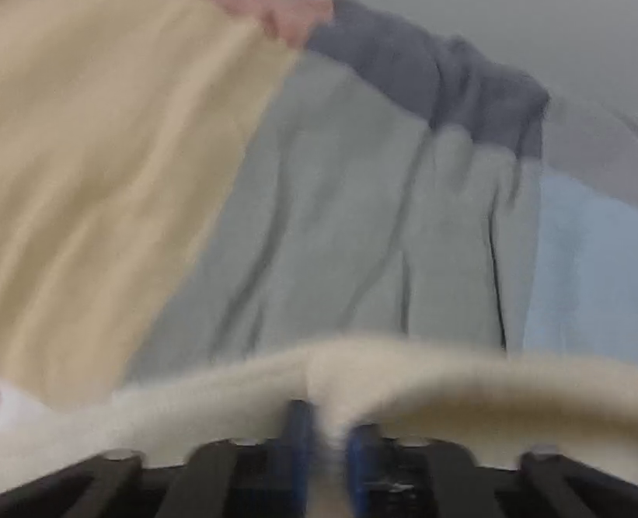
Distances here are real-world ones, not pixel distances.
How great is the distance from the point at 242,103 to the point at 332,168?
4.7 cm

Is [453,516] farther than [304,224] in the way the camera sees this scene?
No

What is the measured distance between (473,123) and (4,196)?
21.4 centimetres

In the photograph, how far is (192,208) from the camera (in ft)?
0.677

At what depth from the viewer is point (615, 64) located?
1159 millimetres

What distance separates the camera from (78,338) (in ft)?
0.572

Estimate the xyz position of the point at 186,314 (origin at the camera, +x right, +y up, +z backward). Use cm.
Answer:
(-4.3, -1.8, -18.8)

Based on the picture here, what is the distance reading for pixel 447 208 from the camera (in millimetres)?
242

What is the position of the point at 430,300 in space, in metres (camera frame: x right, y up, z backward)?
(0.041, -0.015, -0.210)

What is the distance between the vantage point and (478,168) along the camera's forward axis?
26.0 cm

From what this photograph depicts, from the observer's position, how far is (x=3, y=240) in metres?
0.178

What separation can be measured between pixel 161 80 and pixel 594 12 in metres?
1.181

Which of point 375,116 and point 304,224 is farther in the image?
point 375,116

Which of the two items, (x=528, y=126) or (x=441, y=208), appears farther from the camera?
(x=528, y=126)

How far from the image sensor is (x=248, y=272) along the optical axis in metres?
0.203

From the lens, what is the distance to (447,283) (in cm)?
21.6

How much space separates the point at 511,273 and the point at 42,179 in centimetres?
18.1

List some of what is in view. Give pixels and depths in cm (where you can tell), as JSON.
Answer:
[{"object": "patchwork quilt", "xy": [38, 157], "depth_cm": 19.8}, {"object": "cream knitted sweater", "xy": [528, 398]}]
